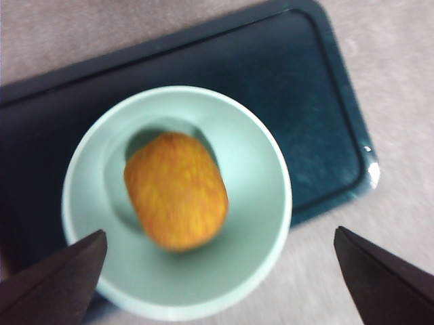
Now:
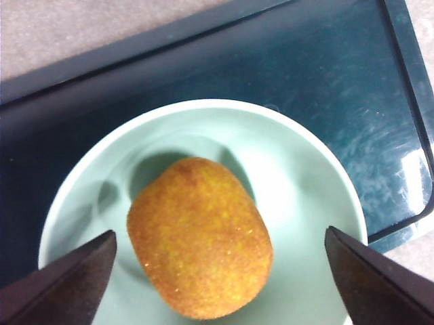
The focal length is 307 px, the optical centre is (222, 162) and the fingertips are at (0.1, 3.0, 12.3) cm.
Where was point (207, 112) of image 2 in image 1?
[184, 98]
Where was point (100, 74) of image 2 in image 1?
[105, 73]
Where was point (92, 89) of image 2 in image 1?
[98, 84]
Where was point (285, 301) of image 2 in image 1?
[235, 241]
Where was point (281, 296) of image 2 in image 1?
[232, 237]
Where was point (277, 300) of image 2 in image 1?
[229, 240]
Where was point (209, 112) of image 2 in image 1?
[187, 96]
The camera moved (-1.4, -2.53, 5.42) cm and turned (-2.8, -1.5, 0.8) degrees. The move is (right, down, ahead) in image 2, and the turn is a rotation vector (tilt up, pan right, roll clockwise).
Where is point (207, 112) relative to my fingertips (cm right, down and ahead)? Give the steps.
Match in image 1: (184, 98)
Lens distortion: small
Without the rotation = (184, 98) rotated by (2.8, 1.5, -0.8) degrees = (191, 83)
Disparity in y = 83 - 112 = -29 px
Pixels from centre = 83 - 162 = -79 px
Depth = (focal length * move down - pixels from centre * move ahead) / disparity = (307 * (-2.53) - (-79) * 5.42) / (-29) = (-776.71 - (-428.18)) / (-29) = -348.53 / (-29) = 12.0 cm
Right of the camera = (x - centre x) * depth / focal length = (207 - 222) * 12.0 / 307 = -0.6 cm
Down from the camera = (y - centre y) * depth / focal length = (112 - 162) * 12.0 / 307 = -2.0 cm
From the fingertips = (right, down, depth) - fingertips = (-0.6, -2.0, 12.0) - (0.1, 3.0, 12.3) = (-0.7, -5.0, -0.3) cm
Between the fingers? no
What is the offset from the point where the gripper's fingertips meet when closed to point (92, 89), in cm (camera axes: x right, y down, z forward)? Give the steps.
Match in image 1: (98, 84)
Lens distortion: small, but the point shifts too little to triangulate reliably
Depth ~ 16.0 cm
Right of the camera = (x - centre x) * depth / focal length = (92 - 222) * 16.0 / 307 = -6.8 cm
Down from the camera = (y - centre y) * depth / focal length = (89 - 162) * 16.0 / 307 = -3.8 cm
From the fingertips = (right, down, depth) - fingertips = (-6.8, -3.8, 16.0) - (0.1, 3.0, 12.3) = (-6.9, -6.8, 3.7) cm
Between the fingers? no
